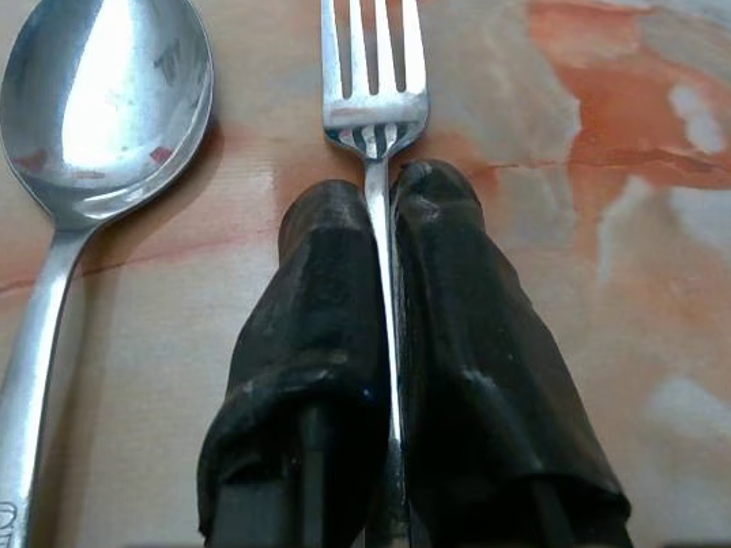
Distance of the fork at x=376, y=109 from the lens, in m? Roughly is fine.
0.13 m
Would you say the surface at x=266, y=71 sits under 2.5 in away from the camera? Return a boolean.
false
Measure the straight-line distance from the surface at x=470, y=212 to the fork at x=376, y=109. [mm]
43 mm
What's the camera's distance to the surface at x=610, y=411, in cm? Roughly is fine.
10 cm
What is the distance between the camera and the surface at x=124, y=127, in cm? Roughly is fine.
10 cm
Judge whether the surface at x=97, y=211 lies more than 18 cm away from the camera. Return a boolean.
false
